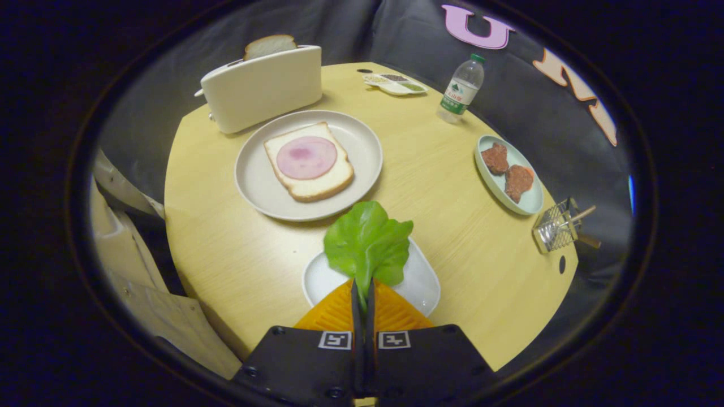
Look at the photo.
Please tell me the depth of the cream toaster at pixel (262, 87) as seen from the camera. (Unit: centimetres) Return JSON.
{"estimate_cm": 19.4}
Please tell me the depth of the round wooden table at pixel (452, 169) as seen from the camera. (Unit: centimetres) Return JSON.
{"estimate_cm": 29.4}
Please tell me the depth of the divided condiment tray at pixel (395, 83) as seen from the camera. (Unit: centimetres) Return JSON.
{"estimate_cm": 38.4}
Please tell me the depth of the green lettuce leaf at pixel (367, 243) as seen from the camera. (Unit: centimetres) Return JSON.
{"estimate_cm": 14.5}
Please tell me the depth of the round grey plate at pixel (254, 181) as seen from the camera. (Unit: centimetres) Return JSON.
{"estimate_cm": 21.2}
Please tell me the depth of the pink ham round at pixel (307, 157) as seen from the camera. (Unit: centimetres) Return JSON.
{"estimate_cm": 22.2}
